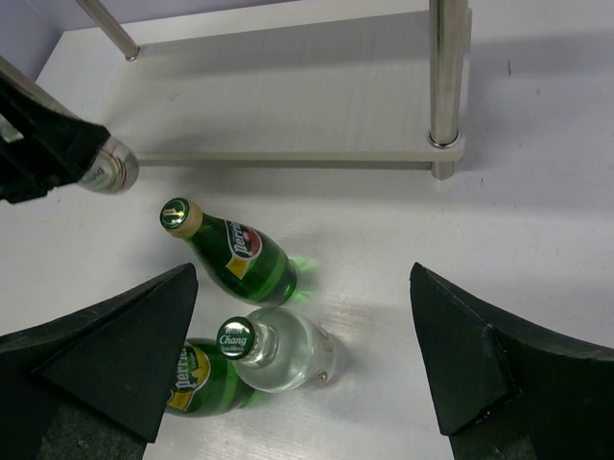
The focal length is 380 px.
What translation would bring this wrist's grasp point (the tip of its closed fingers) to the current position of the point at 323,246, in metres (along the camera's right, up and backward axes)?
(0.015, -0.003, -0.280)

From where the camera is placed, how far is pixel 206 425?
0.388 metres

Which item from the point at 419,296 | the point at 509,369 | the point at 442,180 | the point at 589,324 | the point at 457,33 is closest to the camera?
the point at 509,369

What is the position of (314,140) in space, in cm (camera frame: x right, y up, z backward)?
(-0.1, 9.5, -40.9)

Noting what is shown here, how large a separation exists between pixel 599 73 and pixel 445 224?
0.805ft

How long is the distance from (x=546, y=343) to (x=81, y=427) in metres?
0.097

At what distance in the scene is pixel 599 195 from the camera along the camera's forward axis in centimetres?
36.6

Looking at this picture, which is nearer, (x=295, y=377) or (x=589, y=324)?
(x=295, y=377)

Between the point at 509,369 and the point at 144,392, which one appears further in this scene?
the point at 144,392

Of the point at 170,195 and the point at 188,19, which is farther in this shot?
the point at 188,19

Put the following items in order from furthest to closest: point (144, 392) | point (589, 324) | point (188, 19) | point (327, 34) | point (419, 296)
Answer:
point (188, 19)
point (327, 34)
point (589, 324)
point (419, 296)
point (144, 392)

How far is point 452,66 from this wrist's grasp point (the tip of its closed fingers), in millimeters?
219

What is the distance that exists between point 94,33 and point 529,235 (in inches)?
33.73

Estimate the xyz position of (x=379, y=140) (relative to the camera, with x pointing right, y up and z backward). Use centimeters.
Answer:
(6.6, 9.0, -38.6)

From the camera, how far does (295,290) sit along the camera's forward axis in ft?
1.370

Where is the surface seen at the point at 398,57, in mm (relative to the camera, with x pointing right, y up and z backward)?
(94, 190, -419)

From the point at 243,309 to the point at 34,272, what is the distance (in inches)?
13.73

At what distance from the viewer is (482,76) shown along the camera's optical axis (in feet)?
1.493

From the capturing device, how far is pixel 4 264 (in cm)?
56.8

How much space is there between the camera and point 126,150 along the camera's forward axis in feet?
1.330

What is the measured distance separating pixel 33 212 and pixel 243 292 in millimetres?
467

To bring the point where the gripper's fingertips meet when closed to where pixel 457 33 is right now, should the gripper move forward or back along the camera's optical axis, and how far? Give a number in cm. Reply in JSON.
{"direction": "forward", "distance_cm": 10.5}

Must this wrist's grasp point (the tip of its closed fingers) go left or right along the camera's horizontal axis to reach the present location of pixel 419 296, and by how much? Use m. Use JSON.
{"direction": "right", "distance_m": 0.042}

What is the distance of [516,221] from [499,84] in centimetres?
17.7

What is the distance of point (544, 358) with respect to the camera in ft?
0.198

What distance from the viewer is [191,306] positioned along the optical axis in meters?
0.145

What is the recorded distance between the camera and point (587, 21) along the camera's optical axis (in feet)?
1.454
